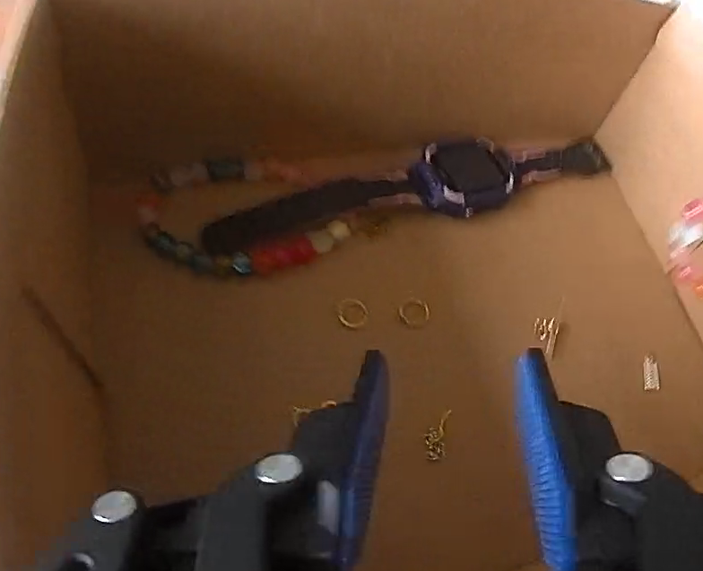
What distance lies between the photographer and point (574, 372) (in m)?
0.237

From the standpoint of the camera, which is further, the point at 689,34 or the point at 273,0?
the point at 689,34

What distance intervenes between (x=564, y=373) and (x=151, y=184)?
21.2 centimetres

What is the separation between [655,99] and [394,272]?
0.172 metres

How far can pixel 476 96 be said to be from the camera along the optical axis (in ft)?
0.846

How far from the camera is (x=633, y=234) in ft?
0.925

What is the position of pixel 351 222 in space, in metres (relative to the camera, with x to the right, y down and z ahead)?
(0.000, -0.029, 0.252)

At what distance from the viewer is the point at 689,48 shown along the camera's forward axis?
8.66 inches

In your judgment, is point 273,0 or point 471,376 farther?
point 471,376

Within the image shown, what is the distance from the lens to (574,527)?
68 mm

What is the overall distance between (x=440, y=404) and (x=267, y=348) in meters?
0.075

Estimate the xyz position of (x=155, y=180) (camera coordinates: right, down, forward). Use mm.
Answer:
(-95, -47, 248)

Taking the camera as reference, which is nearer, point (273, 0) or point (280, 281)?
point (273, 0)

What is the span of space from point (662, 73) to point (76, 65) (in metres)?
0.284

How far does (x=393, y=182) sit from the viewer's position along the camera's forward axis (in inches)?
10.22

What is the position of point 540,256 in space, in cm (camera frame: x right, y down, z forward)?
(9.5, -1.4, 26.5)

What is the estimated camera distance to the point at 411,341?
234mm

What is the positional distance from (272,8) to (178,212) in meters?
0.101

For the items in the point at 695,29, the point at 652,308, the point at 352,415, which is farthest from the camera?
the point at 652,308

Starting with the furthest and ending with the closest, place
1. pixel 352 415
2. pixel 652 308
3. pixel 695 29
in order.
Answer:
pixel 652 308 → pixel 695 29 → pixel 352 415

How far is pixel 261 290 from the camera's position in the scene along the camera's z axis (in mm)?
235

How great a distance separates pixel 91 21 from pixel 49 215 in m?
0.073

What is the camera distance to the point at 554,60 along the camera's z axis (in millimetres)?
246
